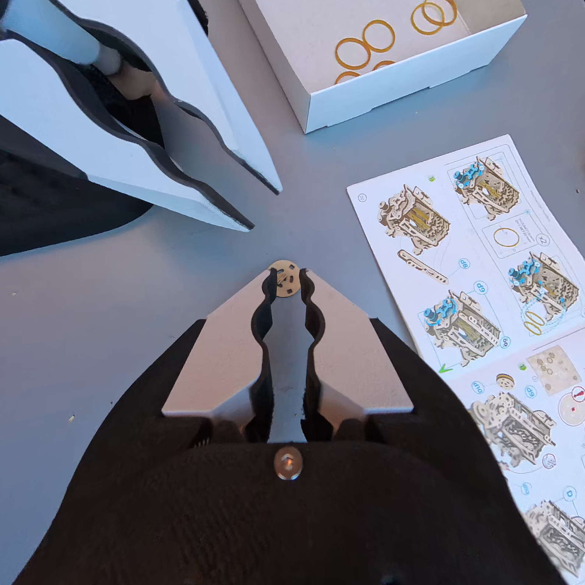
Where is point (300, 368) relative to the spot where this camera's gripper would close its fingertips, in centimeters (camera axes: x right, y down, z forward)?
(0.7, 6.4, 1.3)

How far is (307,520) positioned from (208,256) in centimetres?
15.6

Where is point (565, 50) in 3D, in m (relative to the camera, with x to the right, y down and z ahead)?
(0.233, -0.206, 0.209)

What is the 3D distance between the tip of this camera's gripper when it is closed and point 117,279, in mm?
117

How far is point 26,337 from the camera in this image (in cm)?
15.7

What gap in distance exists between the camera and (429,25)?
0.203 meters

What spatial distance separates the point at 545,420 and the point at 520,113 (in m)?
0.235

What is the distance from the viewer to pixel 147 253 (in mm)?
168

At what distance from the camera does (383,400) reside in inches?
2.61

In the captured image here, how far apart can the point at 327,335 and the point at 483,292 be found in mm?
152

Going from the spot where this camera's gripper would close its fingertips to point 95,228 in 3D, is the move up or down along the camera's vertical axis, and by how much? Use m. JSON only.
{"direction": "up", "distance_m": 0.029}

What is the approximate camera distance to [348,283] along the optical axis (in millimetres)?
175

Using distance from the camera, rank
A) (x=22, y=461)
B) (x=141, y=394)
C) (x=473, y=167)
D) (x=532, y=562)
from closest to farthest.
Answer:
(x=532, y=562) → (x=141, y=394) → (x=22, y=461) → (x=473, y=167)

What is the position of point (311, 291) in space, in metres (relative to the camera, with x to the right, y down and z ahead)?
(0.009, 0.000, 0.113)

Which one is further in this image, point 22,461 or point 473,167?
point 473,167

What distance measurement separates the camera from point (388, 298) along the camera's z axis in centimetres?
17.5

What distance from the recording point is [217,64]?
8.6 centimetres

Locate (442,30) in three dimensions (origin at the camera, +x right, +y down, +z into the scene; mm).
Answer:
(124, -217, 203)

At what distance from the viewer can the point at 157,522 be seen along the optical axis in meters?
0.043

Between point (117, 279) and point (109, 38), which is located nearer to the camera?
point (109, 38)

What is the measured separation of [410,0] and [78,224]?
0.312 metres

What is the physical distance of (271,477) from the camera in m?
0.048

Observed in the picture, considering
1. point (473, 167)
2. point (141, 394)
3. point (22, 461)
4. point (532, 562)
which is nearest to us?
point (532, 562)

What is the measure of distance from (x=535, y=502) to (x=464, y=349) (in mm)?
108

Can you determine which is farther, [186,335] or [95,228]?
[95,228]

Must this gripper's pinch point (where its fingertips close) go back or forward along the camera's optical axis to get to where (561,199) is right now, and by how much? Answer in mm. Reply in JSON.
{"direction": "forward", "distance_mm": 39}

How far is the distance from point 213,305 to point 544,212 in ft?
0.844
